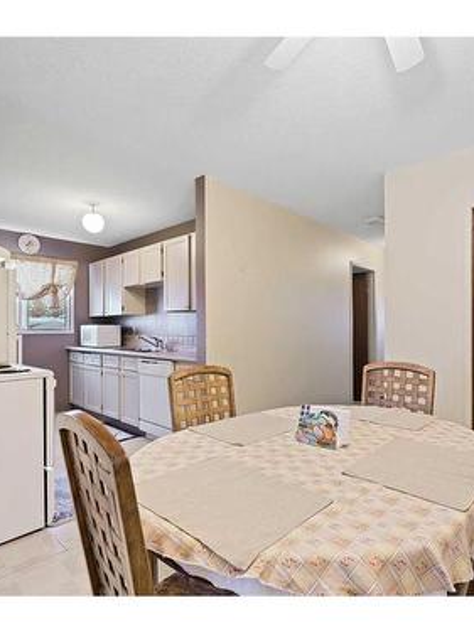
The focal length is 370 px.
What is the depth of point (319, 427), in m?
1.243
